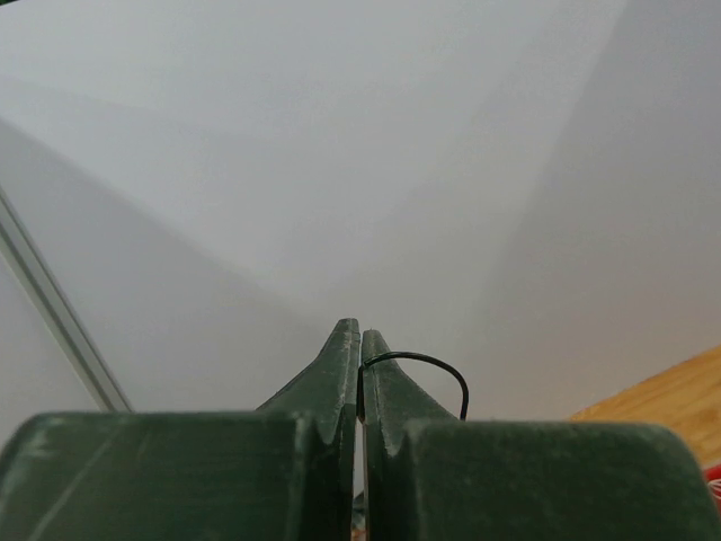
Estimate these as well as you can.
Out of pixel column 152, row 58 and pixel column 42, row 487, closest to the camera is pixel column 42, row 487.
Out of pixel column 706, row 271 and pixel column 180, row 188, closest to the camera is pixel column 180, row 188.
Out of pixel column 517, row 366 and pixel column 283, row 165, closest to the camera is pixel column 283, row 165.
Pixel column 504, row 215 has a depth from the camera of 80.8 centimeters.
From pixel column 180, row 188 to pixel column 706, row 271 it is 95.7 centimeters.
